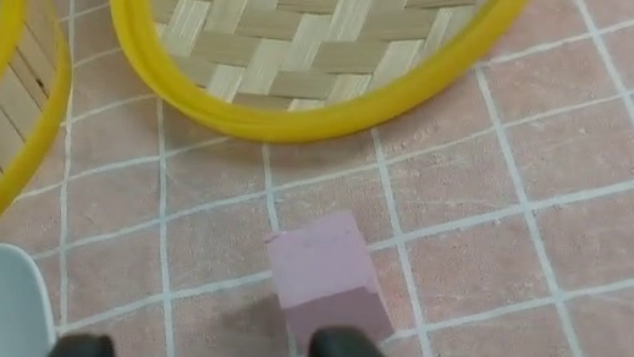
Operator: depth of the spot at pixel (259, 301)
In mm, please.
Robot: 441 millimetres
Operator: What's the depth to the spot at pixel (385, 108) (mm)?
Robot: 462 millimetres
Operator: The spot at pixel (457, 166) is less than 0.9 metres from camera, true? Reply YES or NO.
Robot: YES
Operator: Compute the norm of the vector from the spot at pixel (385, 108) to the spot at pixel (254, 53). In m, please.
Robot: 0.083 metres
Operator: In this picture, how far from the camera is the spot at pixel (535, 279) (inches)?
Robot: 16.4 inches
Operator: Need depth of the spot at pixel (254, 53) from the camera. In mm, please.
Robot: 516 millimetres
